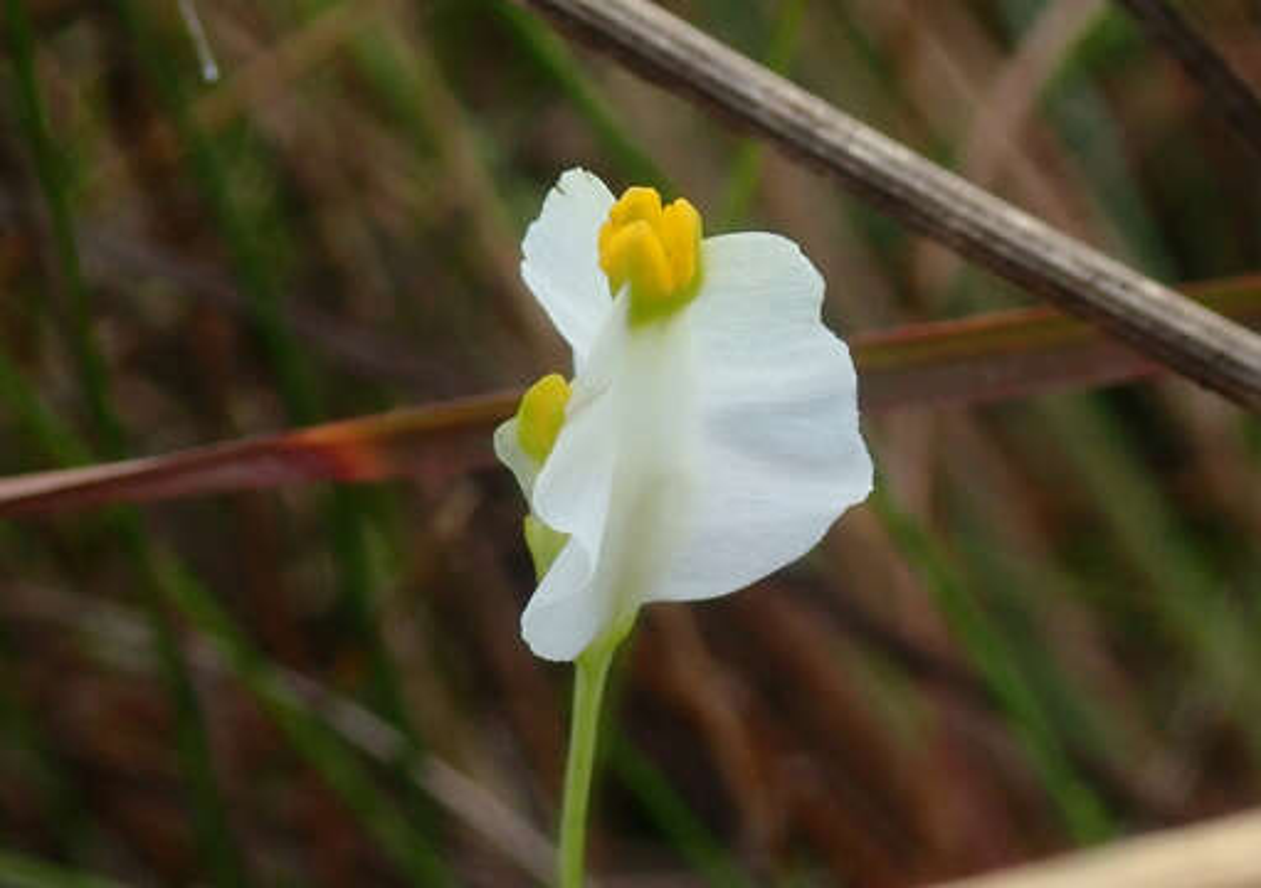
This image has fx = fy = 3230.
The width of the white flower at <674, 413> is 9 mm.
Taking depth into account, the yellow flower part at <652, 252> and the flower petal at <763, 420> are 5 mm apart.
